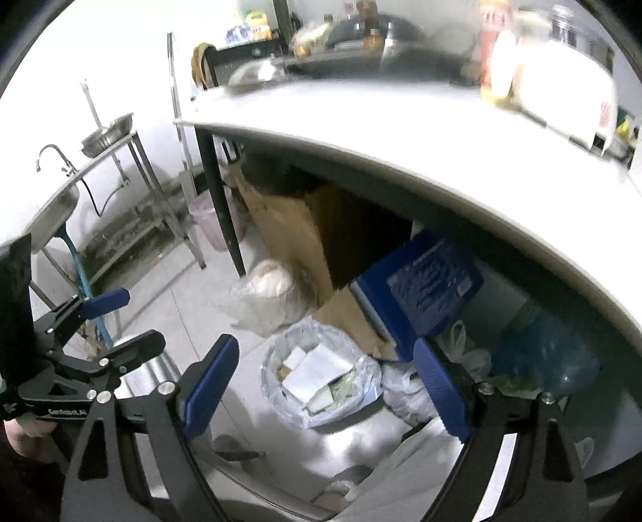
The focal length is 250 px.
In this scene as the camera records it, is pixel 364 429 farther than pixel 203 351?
No

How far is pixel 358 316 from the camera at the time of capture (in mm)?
436

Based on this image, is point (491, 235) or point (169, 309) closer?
point (491, 235)

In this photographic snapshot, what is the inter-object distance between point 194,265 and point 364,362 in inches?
41.22

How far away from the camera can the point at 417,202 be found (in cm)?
12.9

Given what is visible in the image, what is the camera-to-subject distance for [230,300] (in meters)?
0.709

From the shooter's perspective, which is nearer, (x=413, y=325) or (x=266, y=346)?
(x=413, y=325)

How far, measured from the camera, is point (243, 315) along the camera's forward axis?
75.6cm

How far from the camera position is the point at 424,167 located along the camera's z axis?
0.115 metres

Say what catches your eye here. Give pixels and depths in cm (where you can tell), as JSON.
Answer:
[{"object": "blue water jug", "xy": [549, 353]}, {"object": "metal sink stand", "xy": [148, 167], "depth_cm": 70.5}]

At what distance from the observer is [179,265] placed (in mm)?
1179

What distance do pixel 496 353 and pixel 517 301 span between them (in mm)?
187

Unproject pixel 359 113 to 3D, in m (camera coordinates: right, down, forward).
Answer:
(0.032, -0.147, 0.197)

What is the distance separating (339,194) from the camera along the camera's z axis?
547 millimetres

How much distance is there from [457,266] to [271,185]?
43.8 cm

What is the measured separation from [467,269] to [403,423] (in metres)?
0.475

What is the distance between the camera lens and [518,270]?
0.096 meters

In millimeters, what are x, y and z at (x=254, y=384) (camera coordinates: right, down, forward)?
(-237, 385, 733)
